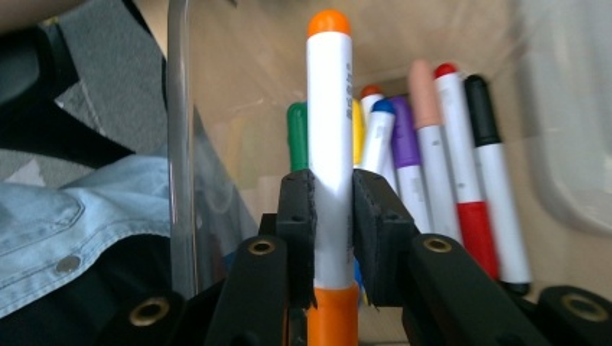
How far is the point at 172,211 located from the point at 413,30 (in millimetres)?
208

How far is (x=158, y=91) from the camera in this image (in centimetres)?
106.1

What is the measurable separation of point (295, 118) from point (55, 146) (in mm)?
355

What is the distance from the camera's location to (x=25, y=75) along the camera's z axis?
291mm

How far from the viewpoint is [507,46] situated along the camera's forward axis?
21.0cm

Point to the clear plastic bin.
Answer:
(179, 108)

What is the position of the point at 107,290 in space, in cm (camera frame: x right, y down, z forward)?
(-15.8, 9.4, 24.9)

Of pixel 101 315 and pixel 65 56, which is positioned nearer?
pixel 101 315

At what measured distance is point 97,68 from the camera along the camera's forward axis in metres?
1.146

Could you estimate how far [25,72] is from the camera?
0.291m

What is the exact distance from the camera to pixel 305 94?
0.795 feet

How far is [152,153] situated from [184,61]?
11.88 inches

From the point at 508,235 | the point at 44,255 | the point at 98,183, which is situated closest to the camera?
the point at 508,235

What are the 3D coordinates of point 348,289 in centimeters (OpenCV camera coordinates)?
(1.4, 3.8, 10.3)

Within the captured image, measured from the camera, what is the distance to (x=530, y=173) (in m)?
0.197

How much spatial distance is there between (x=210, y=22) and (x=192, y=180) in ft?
0.236

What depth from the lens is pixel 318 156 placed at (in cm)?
10.8
